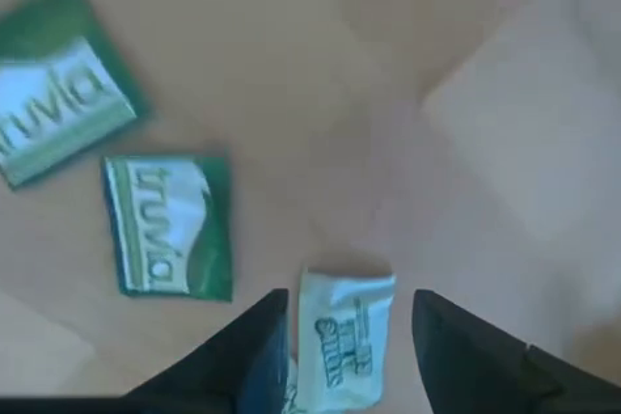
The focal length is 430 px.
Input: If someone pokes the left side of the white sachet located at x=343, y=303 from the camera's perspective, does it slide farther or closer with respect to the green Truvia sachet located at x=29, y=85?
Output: farther
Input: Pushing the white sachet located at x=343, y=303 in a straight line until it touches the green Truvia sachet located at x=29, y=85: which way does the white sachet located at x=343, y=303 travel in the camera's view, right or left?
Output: left
